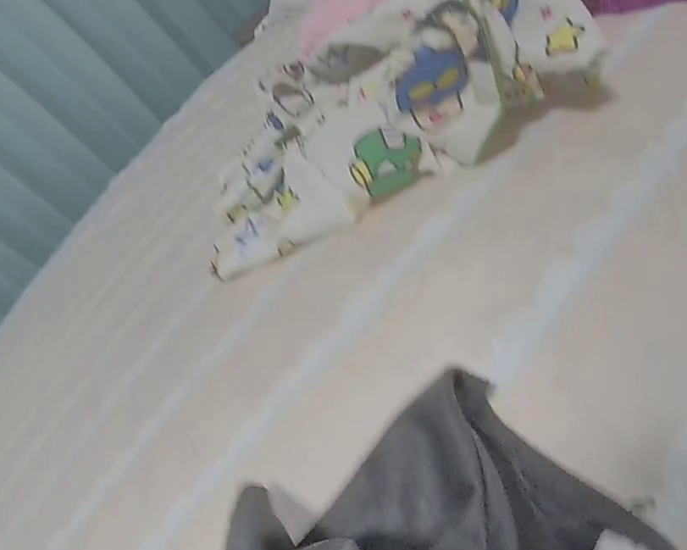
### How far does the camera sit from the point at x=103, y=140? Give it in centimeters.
It's 129.8cm away.

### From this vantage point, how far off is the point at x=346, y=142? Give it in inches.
It's roughly 10.7in from the lens.

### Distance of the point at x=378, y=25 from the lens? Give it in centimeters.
Roughly 28.2cm from the viewpoint.

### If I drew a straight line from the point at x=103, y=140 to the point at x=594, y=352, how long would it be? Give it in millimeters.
Approximately 1492mm.

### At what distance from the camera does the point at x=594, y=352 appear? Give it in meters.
The camera is 0.147m from the point at x=594, y=352.

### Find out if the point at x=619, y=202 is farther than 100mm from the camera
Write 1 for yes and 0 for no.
1

